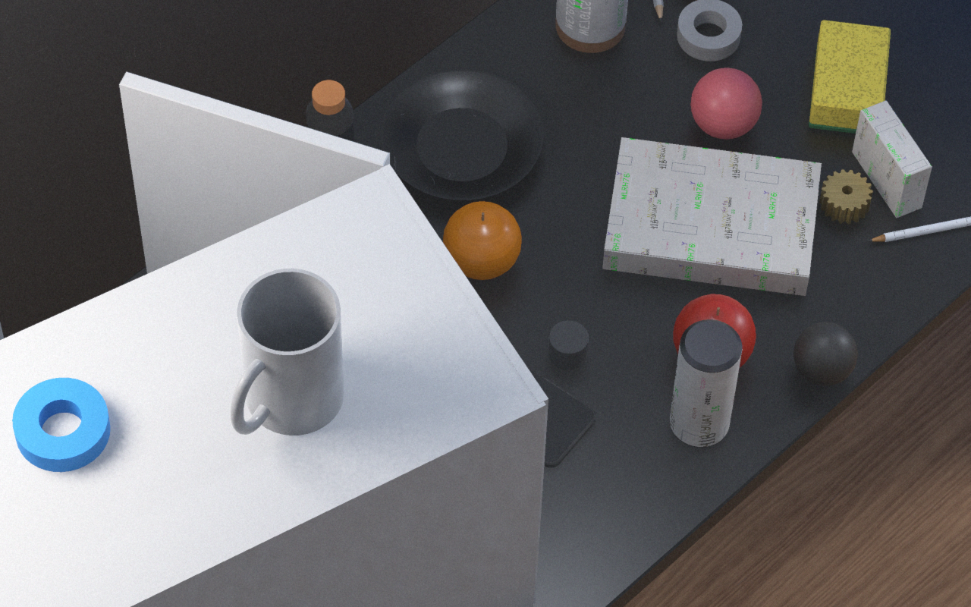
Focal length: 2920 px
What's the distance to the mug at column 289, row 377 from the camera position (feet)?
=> 7
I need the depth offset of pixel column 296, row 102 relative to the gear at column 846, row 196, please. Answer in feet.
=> 2
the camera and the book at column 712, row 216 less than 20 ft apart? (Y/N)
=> Y
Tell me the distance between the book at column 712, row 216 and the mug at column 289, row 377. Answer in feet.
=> 2
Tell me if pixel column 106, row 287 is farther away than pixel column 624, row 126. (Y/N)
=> Y
